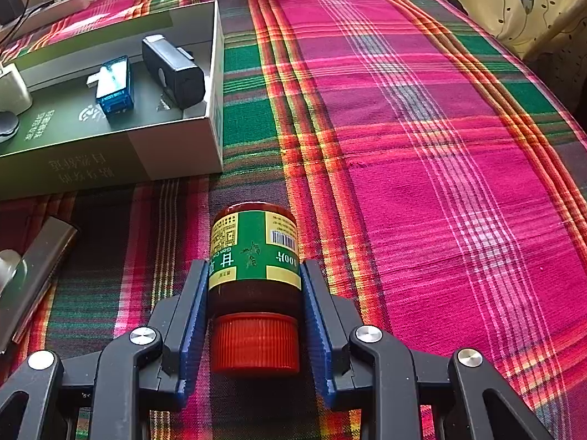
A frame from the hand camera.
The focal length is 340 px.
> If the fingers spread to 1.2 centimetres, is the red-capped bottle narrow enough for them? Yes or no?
no
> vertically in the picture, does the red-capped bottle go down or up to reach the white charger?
up
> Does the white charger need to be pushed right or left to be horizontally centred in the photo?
right
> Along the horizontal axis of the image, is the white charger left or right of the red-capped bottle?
left
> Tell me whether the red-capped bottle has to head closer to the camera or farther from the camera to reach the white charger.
farther
